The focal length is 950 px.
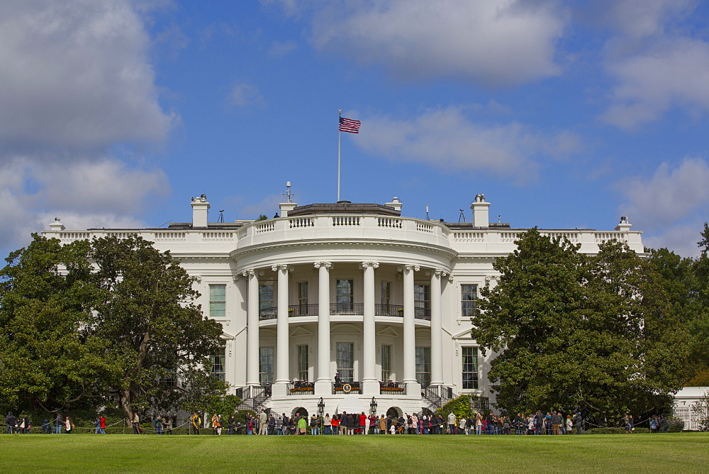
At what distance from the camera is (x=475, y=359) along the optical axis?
2115 inches

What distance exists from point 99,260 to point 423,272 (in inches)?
696

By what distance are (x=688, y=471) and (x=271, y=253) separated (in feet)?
112

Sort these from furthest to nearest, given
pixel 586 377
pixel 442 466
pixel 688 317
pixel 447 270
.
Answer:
1. pixel 688 317
2. pixel 447 270
3. pixel 586 377
4. pixel 442 466

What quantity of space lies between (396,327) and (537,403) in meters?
12.7

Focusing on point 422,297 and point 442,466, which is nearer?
point 442,466

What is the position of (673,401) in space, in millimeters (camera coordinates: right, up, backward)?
(15269, -7864, -45625)

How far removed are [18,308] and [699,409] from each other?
32.7 m

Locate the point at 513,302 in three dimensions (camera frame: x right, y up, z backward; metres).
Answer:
(7.41, -3.05, -44.34)

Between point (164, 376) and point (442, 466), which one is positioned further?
point (164, 376)

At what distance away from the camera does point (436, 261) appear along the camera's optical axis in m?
52.0

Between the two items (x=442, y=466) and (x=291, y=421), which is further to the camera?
(x=291, y=421)

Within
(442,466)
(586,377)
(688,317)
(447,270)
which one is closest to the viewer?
(442,466)

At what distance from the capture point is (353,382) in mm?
49594

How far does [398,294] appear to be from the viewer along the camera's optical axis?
175 feet

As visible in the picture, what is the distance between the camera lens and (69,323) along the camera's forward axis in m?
42.8

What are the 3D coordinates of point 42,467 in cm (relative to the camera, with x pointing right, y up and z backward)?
(-643, -476, -1964)

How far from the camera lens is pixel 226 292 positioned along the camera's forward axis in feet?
178

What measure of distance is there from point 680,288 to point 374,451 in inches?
1434

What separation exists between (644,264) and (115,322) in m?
25.1

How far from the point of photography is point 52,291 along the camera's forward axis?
44.2m

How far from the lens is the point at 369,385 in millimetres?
47875

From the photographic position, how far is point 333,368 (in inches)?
2016
